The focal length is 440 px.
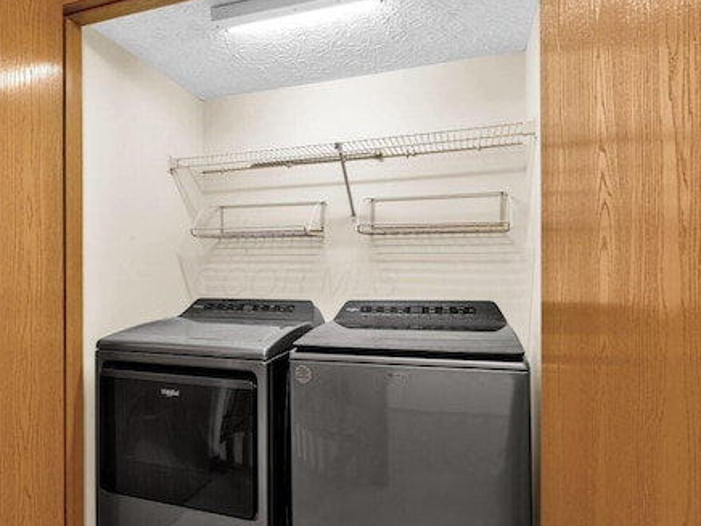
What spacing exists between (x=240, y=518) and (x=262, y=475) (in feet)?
0.59

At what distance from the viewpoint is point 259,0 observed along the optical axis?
172 centimetres

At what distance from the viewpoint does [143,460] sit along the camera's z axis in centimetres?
156

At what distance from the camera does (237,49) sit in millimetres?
2026

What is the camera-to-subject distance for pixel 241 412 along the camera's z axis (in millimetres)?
1507

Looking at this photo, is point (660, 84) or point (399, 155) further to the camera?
point (399, 155)

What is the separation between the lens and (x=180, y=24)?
181cm

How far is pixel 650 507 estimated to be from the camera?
0.58 m

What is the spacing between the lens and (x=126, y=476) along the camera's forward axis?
5.16 feet

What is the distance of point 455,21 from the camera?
192 centimetres

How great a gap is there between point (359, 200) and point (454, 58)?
2.63ft

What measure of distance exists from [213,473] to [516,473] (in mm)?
998

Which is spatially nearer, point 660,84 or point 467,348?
point 660,84

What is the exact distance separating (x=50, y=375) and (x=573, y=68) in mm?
1720

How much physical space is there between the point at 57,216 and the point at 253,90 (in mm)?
1403

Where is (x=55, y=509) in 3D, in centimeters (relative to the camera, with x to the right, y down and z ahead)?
(-104, 86, 140)

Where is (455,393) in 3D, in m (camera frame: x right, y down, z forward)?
(0.31, 0.40, 1.40)

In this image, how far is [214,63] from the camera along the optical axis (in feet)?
7.02

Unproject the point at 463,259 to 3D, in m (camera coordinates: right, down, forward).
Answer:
(0.53, -0.01, 2.26)

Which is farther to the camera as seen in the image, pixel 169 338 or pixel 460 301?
pixel 460 301

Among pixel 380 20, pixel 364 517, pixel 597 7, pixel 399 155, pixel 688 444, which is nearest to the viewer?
pixel 688 444

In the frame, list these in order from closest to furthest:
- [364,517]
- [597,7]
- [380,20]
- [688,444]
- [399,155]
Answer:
[688,444] → [597,7] → [364,517] → [380,20] → [399,155]

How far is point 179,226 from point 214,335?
901 mm
